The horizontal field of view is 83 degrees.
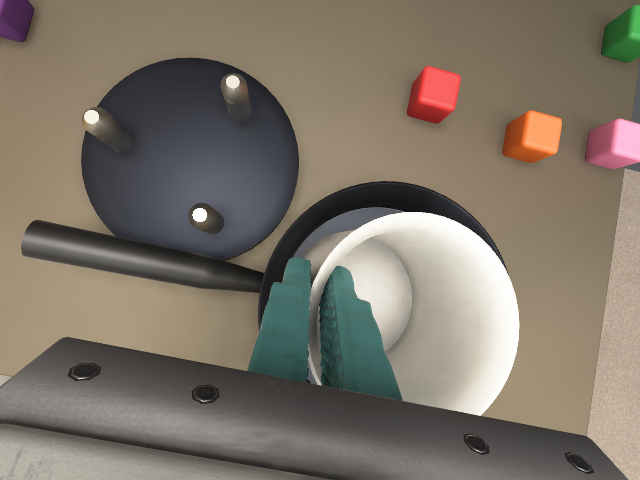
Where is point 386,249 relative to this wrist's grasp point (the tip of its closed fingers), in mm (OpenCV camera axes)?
(53, -15, 90)

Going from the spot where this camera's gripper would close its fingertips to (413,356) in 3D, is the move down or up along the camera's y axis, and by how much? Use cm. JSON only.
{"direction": "down", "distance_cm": 5.3}

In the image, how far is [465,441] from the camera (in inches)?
2.64

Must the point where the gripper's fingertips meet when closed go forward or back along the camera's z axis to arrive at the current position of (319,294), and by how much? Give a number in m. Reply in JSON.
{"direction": "back", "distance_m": 0.027}

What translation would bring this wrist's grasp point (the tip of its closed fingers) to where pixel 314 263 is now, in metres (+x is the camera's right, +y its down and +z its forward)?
(-0.001, -0.009, 0.011)

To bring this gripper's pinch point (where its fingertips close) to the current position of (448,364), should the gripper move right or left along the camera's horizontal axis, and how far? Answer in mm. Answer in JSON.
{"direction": "right", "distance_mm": 72}

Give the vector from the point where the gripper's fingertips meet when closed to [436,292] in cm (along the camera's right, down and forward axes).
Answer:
(7.8, 1.2, 4.9)

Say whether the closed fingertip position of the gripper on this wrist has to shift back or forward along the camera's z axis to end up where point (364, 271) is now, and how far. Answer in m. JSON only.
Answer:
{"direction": "forward", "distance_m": 0.086}

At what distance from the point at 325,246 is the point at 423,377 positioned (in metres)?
0.092

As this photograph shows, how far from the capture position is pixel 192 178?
0.828 ft

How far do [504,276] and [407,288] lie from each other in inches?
4.42

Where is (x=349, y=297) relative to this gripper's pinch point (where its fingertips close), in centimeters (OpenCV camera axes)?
(1.4, 0.1, -4.0)

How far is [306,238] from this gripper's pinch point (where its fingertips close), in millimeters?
92

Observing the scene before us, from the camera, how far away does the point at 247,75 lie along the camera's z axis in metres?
0.265

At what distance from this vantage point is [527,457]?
2.63 inches

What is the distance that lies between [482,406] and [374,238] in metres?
0.131

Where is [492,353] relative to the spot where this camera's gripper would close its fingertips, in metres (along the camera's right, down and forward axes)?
(0.084, 0.032, -0.013)

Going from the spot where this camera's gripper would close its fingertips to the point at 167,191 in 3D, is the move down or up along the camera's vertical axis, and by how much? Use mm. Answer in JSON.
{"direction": "up", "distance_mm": 56}

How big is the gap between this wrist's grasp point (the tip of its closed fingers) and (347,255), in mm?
88

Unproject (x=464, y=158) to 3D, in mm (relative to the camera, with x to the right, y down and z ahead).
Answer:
(119, -67, 298)
